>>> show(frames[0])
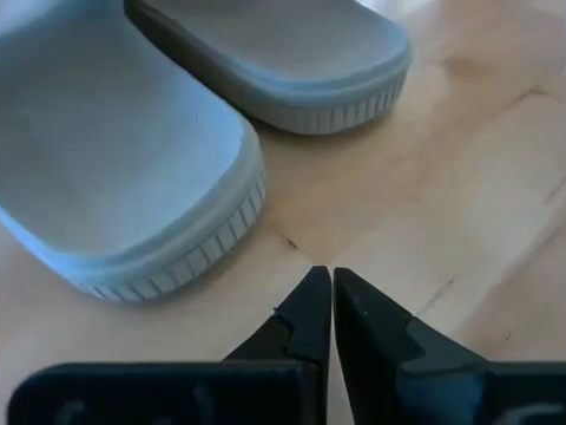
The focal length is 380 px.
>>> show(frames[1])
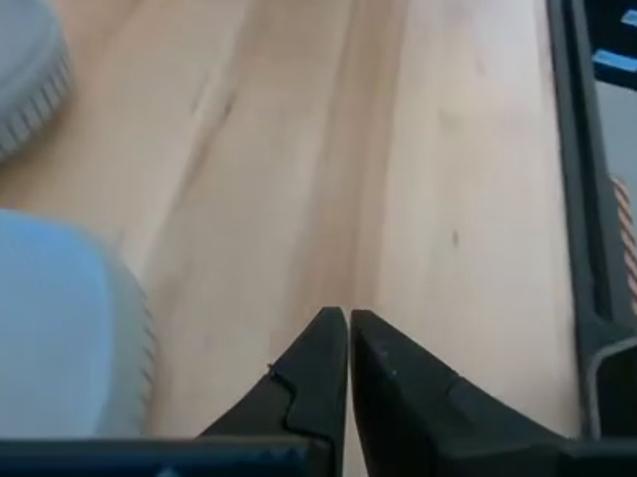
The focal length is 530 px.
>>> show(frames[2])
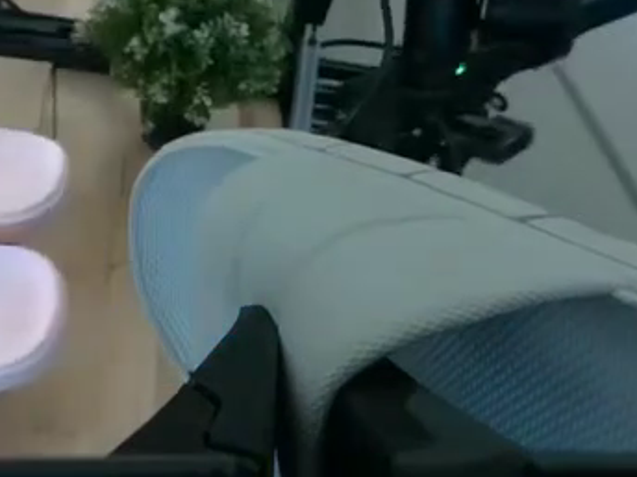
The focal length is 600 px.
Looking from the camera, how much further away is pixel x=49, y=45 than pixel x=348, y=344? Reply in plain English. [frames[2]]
Pixel x=49, y=45 is 55.6 cm farther back.
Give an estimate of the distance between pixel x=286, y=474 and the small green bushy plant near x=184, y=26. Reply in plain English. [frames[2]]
Roughly 48.7 cm.
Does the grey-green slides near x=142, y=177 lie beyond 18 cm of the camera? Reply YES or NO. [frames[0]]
NO
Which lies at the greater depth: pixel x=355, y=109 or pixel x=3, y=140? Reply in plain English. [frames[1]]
It's pixel x=355, y=109.
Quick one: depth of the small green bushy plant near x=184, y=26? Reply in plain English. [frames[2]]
Close to 50.6 cm.
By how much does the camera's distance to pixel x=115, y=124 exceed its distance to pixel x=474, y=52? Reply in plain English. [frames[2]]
Approximately 12.3 cm.
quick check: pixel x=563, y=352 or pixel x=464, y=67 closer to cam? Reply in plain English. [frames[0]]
I'd say pixel x=563, y=352.
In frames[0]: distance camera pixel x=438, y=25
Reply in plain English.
Somewhere near 23.3 cm.
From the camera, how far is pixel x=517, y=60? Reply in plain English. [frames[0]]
Estimated at 21.4 cm.
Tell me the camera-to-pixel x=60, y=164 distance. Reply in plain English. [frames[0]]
Looks like 13.3 cm.
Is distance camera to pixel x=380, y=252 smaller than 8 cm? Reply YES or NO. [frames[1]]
NO
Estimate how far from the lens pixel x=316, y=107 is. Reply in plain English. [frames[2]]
Roughly 72.4 cm from the viewpoint.
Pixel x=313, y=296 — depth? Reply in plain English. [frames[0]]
About 8.4 cm from the camera.
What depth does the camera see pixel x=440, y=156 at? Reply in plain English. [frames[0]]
Estimated at 16.9 cm.
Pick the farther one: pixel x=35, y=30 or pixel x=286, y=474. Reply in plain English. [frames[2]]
Pixel x=35, y=30 is further.
